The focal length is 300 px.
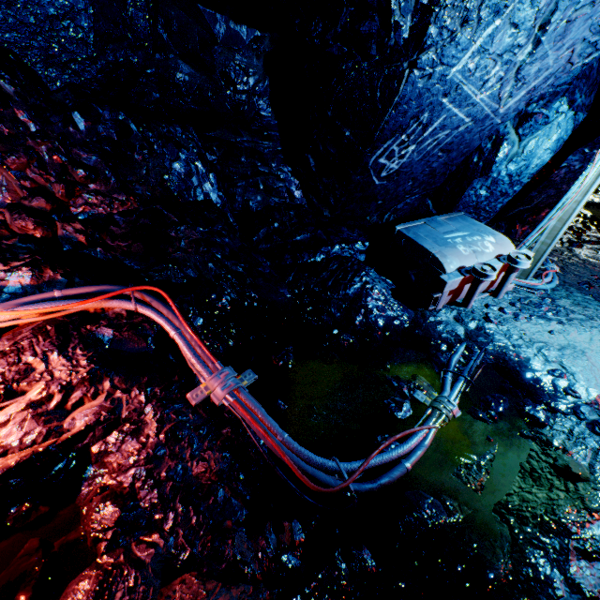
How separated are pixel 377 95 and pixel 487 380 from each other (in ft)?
10.2

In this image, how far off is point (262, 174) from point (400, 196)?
2190 mm

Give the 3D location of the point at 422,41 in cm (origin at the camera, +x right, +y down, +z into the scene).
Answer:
(106, -224, 260)

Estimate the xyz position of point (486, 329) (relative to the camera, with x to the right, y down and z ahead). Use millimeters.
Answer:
(2246, 356, 3621)

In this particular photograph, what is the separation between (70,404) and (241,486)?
4.21 ft

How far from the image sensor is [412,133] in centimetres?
354

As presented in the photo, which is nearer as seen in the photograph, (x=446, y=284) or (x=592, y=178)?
(x=446, y=284)

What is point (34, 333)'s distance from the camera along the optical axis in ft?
7.16

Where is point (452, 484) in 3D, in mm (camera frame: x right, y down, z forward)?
(1088, 1316, 2143)

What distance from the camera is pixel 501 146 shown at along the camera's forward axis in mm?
3992

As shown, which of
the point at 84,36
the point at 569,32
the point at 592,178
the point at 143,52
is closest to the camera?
the point at 84,36

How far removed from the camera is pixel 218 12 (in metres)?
2.67

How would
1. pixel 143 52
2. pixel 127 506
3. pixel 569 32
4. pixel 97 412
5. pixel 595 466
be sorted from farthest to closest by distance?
1. pixel 569 32
2. pixel 143 52
3. pixel 595 466
4. pixel 97 412
5. pixel 127 506

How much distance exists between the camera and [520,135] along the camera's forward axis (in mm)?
3871

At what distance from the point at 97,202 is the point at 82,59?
118cm

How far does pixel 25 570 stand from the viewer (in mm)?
1513

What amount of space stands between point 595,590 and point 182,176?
14.9 ft

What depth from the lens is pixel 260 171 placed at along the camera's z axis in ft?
13.0

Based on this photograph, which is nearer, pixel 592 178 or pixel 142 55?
pixel 142 55

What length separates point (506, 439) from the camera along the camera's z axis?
2498mm

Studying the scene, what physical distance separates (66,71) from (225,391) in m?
3.11

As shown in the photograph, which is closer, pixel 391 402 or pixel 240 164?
pixel 391 402

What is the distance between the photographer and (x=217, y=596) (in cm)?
154
